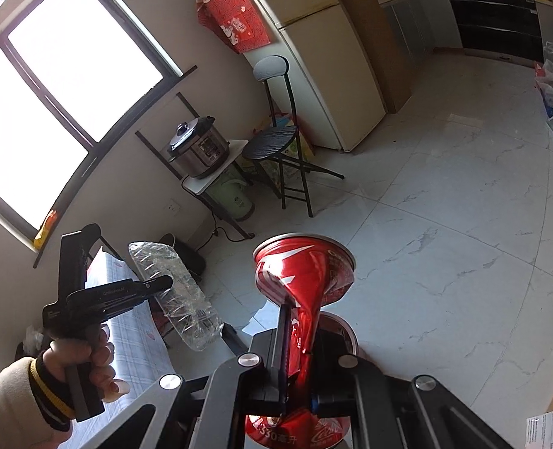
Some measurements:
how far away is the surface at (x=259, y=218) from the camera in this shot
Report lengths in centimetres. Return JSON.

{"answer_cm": 153.9}

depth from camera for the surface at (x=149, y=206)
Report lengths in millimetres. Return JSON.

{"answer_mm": 1455}

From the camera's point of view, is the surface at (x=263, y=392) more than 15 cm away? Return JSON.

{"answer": false}

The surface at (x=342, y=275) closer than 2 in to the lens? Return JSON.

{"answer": false}

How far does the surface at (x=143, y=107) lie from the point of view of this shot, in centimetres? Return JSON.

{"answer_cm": 133.5}

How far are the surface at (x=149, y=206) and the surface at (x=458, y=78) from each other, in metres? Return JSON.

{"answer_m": 2.503}

